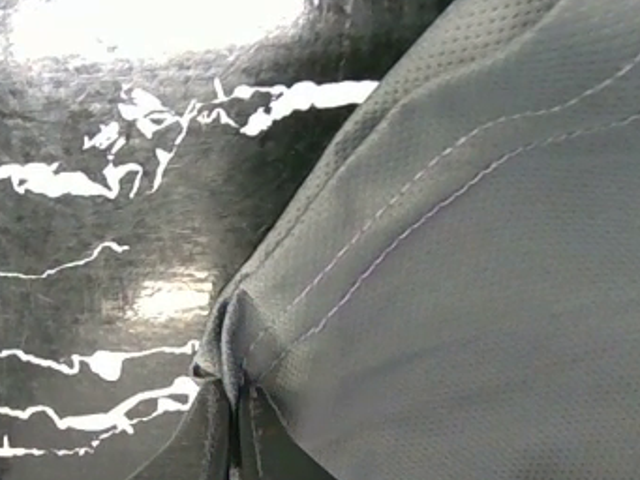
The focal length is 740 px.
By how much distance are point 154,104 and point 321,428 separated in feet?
0.233

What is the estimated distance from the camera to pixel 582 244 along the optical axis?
0.425ft

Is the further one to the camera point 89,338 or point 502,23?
point 89,338

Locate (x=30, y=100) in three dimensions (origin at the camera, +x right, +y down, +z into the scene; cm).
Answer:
(-5.1, -2.5, 12.8)

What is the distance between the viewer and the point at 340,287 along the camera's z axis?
0.135 metres

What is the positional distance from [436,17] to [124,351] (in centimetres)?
8.6

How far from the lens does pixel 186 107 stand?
0.128 m

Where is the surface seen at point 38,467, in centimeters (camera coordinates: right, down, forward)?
(-6.5, 5.2, 16.0)

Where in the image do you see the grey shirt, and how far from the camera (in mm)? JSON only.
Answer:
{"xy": [535, 224], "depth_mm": 128}

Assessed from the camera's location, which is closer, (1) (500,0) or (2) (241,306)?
(1) (500,0)

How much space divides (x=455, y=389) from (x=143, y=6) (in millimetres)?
89

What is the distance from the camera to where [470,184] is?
0.414 feet

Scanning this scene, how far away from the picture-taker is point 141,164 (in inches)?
5.20

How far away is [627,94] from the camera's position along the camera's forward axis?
11.8 cm

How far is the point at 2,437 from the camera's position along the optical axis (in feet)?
0.515

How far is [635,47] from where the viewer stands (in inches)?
4.48

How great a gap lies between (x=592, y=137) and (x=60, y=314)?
0.335 ft
